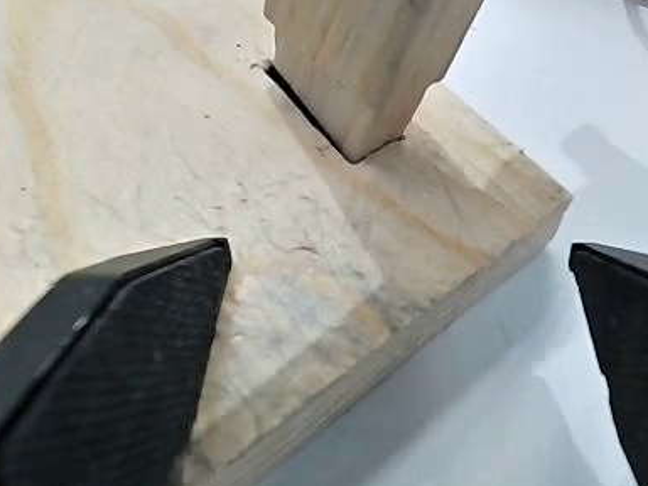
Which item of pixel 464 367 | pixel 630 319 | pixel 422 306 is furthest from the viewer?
pixel 464 367

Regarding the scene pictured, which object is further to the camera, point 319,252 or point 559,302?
point 559,302

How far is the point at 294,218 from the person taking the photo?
10.5cm

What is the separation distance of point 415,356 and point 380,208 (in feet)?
0.129

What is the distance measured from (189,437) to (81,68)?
0.290 ft

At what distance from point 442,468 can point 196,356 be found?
0.059m

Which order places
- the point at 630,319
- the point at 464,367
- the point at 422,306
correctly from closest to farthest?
the point at 630,319 → the point at 422,306 → the point at 464,367

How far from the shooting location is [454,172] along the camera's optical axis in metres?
0.109

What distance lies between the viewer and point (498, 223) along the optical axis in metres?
0.103

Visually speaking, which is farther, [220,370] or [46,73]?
[46,73]

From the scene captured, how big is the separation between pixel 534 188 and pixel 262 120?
6.3 cm

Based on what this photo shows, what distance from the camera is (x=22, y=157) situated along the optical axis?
0.369 feet

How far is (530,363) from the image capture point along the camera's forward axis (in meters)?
0.118

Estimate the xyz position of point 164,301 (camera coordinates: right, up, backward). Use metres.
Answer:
(-0.023, -0.008, -0.079)

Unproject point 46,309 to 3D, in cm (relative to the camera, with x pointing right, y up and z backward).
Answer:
(-3.4, -0.8, -6.8)

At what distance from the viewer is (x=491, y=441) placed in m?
0.110

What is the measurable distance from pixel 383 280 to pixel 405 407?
0.036 meters

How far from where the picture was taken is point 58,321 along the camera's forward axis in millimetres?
66

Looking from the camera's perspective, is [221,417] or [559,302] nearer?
[221,417]

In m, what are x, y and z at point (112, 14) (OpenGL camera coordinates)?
(-0.052, 0.058, -0.135)

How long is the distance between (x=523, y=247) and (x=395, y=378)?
43 mm

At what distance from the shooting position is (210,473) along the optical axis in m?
0.084

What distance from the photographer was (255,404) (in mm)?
89
